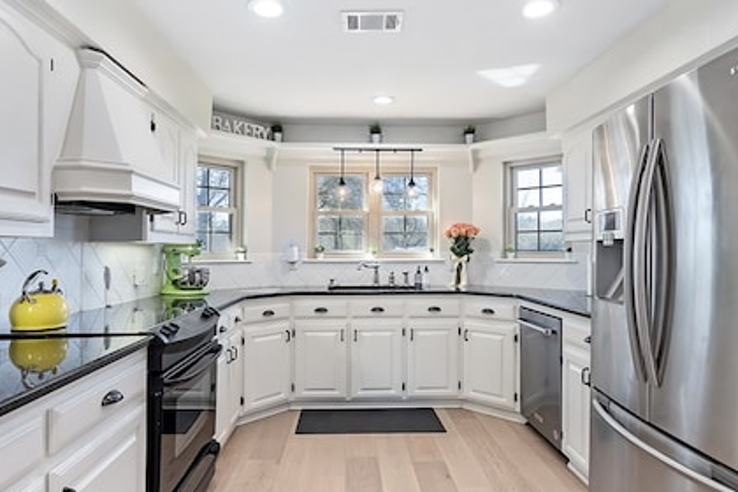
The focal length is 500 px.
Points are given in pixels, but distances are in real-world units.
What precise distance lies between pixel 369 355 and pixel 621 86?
2.53m

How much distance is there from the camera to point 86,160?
6.46 ft

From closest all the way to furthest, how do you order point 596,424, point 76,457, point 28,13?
point 76,457 → point 28,13 → point 596,424

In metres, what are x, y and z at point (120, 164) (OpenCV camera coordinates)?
(-1.04, -0.34, 2.07)

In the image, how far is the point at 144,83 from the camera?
2.61m

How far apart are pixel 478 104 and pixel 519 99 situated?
0.32m

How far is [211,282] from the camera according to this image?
163 inches

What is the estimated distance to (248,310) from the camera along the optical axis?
359 cm

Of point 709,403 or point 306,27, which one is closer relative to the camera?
point 709,403

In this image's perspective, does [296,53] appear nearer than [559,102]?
Yes

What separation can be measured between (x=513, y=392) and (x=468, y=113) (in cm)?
239

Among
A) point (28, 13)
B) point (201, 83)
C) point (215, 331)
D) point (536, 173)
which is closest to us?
point (28, 13)

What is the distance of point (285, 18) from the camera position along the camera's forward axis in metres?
2.63

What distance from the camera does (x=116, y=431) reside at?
5.25 feet

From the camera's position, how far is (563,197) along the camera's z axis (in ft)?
12.7

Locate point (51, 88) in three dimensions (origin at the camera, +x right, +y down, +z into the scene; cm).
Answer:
(-120, -59, 187)

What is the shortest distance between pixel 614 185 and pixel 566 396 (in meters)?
1.54

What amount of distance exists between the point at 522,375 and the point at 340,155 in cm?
248

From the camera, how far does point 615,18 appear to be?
8.69 feet

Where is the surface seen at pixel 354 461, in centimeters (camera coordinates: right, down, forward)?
(-9, 131, 298)

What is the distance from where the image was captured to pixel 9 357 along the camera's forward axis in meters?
1.48

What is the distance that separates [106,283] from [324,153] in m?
2.38

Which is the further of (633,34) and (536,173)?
(536,173)
